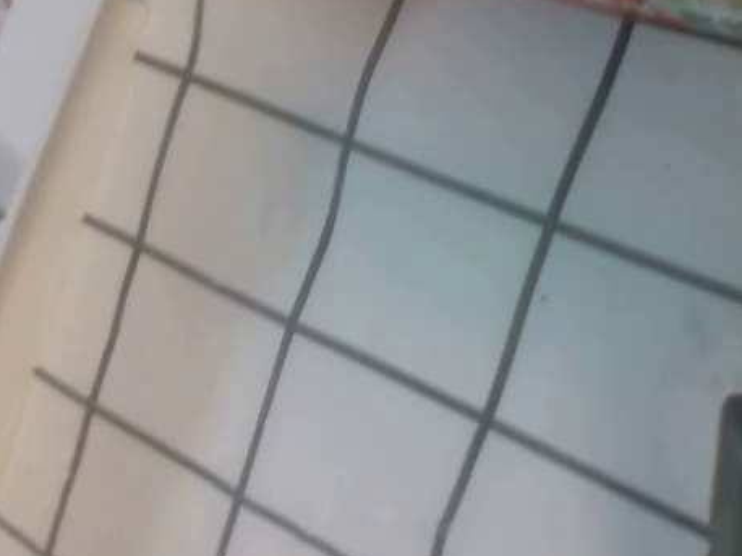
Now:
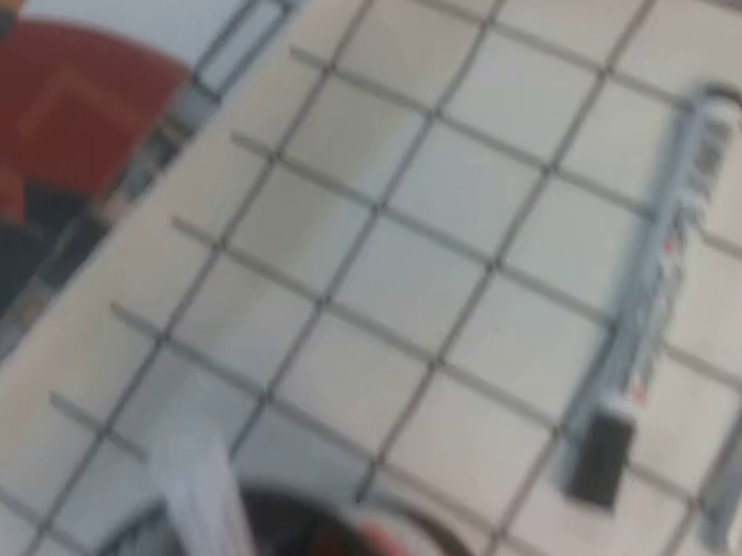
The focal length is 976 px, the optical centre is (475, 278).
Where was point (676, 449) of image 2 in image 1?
out of view
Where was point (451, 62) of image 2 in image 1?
[305, 207]
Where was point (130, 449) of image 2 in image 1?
out of view
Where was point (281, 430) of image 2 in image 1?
out of view
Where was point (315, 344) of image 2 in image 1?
out of view
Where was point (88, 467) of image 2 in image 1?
out of view
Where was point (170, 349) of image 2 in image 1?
out of view
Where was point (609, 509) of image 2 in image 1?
out of view
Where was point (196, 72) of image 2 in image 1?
out of view
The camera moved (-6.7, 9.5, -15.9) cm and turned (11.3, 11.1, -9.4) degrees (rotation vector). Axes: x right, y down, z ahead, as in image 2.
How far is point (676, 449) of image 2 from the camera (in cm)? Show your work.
In image 1: out of view, so can't triangulate
Depth ≈ 30.6 cm
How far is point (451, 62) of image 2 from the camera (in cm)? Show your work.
In image 1: (305, 207)
Lens distortion: small
Corrected for the turn = (305, 207) rotated by (-11.3, -11.1, 9.4) degrees = (99, 357)
Disparity in x = 99 - 451 = -352 px
Pixels from centre = 99 - 475 = -376 px
Depth = (focal length * move right - pixels from centre * move ahead) / disparity = (976 * (-6.7) - (-376) * (-15.9)) / (-352) = (-6539.2 - 5978.4) / (-352) = -12517.6 / (-352) = 35.6 cm
